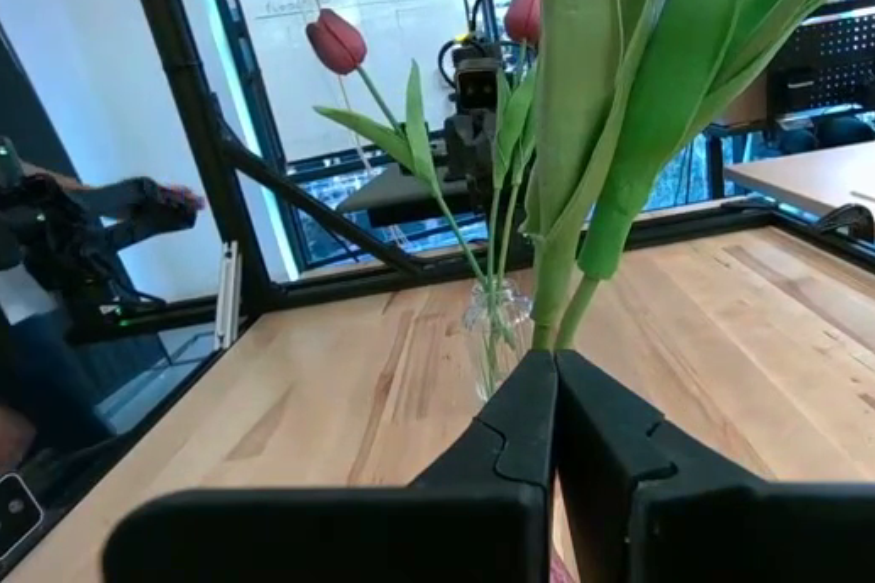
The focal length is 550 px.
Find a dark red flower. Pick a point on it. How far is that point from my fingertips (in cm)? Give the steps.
Where the fingertips would meet: pixel (558, 372), depth ≈ 10.9 cm
Dark red flower: pixel (335, 39), depth ≈ 41.2 cm
Forward = object depth - fingertip depth = 41.2 - 10.9 = 30.3 cm
Right of the fingertips ≈ -13.9 cm
Down from the fingertips ≈ -19.8 cm
Total distance = √(forward² + right² + down²) = √(30.3² + (-13.9)² + (-19.8)²) = 38.8 cm
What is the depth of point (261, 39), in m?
2.901
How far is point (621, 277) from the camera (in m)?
0.678
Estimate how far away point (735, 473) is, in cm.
6.0
